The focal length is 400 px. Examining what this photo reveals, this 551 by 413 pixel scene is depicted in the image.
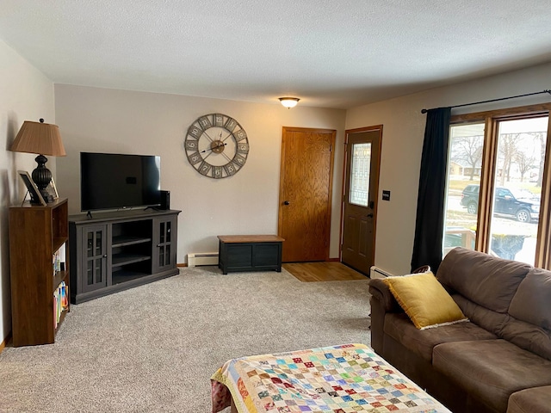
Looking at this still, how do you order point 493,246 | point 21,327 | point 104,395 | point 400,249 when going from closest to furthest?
1. point 104,395
2. point 21,327
3. point 493,246
4. point 400,249

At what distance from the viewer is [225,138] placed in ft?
18.8

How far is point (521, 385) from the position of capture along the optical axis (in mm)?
2035

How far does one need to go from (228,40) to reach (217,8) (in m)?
0.59

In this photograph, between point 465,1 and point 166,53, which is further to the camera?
point 166,53

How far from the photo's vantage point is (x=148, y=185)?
16.7ft

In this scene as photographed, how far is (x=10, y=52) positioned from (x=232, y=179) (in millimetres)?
3100

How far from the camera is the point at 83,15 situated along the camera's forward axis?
255 cm

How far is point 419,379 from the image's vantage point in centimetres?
263

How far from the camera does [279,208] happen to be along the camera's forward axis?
6.14 meters

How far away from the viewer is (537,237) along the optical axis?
326cm

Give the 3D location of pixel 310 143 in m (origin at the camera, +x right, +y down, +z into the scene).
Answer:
(0.53, -0.97, 6.18)

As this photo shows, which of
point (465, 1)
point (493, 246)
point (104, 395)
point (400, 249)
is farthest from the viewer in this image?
point (400, 249)

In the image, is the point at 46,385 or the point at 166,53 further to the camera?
the point at 166,53

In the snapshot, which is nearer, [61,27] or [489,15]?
[489,15]

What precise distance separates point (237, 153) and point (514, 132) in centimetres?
348

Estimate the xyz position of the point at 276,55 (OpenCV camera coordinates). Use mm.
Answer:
(11, -1231, 3297)

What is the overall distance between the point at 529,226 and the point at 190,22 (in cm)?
310

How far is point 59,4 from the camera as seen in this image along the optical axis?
238 cm

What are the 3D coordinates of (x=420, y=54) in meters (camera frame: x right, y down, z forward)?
(1.12, -1.17, 3.12)

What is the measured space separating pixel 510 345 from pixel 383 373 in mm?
990

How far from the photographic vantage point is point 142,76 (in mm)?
4324

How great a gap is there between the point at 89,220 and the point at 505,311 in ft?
12.6
